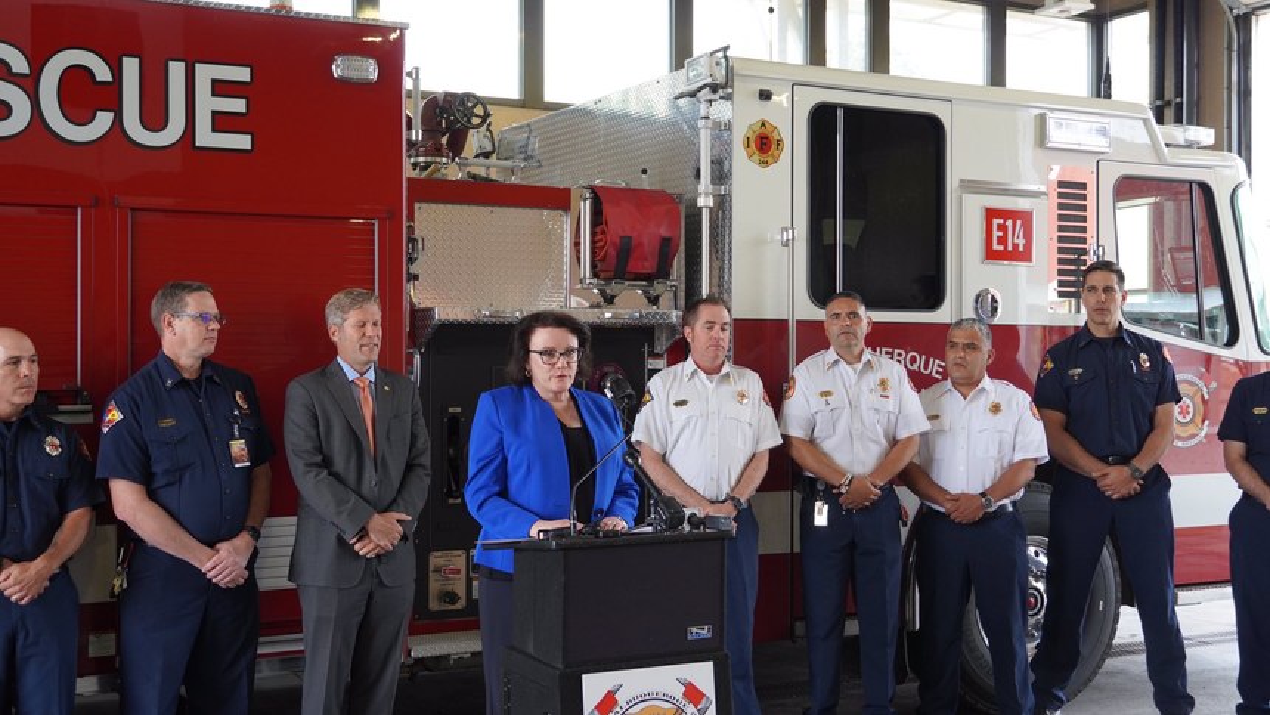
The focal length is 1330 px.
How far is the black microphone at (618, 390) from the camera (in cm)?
523.0
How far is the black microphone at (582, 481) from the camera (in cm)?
317.0
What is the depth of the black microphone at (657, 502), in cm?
327.0
